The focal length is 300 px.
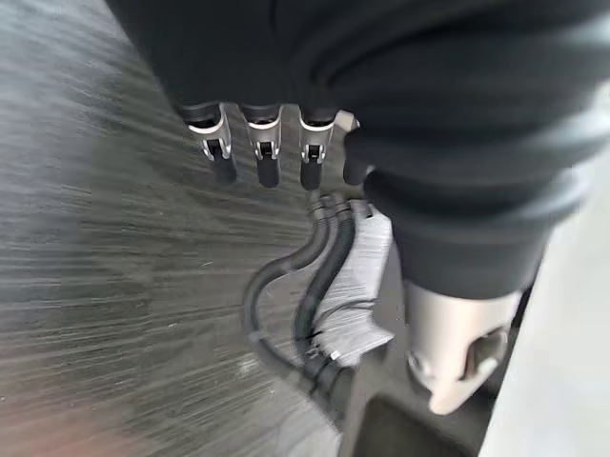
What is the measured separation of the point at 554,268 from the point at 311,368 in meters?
0.485

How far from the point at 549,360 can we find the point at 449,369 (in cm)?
14.8

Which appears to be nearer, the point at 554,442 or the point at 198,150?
the point at 554,442

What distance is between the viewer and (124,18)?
0.213 feet

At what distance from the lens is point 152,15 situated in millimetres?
63

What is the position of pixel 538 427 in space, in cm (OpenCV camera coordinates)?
(13.6, 10.9, 17.3)

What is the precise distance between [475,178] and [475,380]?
0.176 feet

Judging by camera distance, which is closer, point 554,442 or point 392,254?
point 554,442

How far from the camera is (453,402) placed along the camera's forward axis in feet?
0.261

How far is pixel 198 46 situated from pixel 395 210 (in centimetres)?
5.9

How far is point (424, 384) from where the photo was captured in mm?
82

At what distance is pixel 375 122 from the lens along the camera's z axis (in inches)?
2.41

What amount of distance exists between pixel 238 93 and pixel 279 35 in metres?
0.027

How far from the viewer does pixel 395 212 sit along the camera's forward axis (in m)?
0.066

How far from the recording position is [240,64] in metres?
0.072

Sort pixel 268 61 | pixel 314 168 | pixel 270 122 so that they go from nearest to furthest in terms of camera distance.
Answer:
1. pixel 268 61
2. pixel 270 122
3. pixel 314 168

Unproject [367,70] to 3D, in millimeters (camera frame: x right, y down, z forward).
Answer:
(11, -32, 55)

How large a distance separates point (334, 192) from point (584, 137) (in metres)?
0.556

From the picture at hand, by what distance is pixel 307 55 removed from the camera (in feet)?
0.199

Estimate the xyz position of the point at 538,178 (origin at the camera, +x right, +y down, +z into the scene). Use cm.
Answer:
(3.8, -1.1, 4.9)

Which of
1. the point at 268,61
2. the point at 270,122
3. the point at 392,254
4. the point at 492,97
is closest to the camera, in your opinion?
the point at 492,97

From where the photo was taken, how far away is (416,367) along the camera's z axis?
0.083 metres
